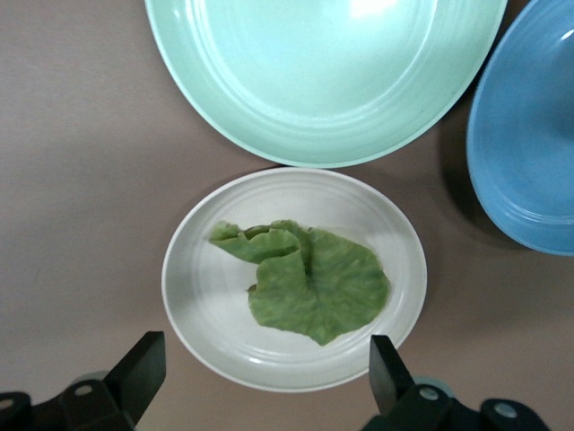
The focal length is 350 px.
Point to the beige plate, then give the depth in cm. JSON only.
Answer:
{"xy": [207, 297], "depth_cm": 28.2}

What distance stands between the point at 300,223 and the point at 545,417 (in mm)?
335

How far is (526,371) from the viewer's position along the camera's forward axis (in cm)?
32.9

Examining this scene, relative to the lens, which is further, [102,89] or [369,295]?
[369,295]

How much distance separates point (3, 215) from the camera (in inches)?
10.19

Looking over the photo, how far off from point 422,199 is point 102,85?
237 millimetres

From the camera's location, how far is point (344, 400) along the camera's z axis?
34.0cm

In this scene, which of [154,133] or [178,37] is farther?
[154,133]

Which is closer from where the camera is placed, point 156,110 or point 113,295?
point 156,110

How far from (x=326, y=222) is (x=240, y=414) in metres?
0.222

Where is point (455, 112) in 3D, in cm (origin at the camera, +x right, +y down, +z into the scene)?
(11.4, -7.3, 23.7)

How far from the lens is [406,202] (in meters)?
0.262

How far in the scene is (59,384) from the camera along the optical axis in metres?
0.324

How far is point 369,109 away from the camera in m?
0.228

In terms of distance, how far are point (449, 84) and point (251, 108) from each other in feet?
0.402

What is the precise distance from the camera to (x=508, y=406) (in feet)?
0.311

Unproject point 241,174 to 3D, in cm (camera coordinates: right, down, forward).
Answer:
(-3.5, -3.2, 25.2)

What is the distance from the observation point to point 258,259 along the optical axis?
0.858ft
